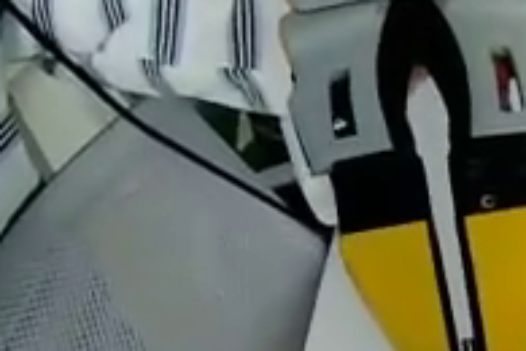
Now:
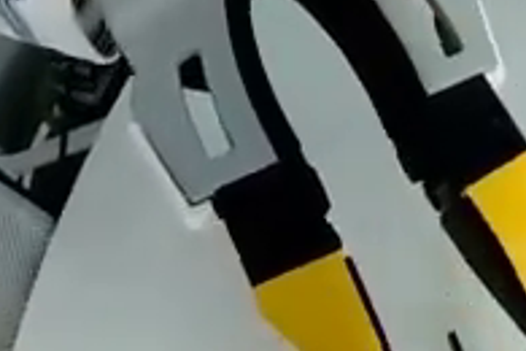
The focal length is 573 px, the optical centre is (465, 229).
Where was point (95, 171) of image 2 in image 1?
hidden
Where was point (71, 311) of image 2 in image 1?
[359, 313]
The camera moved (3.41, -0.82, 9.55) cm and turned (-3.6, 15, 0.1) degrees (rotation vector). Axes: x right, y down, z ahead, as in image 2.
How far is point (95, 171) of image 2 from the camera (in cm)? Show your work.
In image 1: hidden, so can't triangulate
Depth ≈ 29.2 cm
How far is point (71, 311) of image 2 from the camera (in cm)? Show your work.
In image 1: (359, 313)
Lens distortion: too large to triangulate
Depth ≈ 21.9 cm
